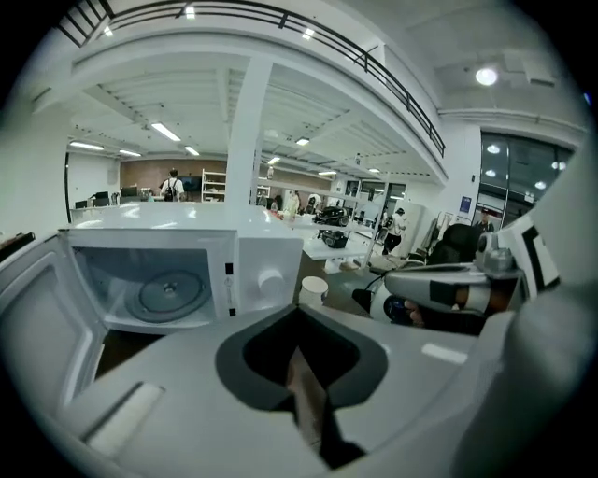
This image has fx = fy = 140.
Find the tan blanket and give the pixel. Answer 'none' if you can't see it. none
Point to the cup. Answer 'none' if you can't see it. (313, 289)
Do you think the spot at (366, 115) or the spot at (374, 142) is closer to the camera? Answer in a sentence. The nearer one is the spot at (366, 115).
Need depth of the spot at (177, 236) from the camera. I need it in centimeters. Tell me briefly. 15.4 centimetres or so.
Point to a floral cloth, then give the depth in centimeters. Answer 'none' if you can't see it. none
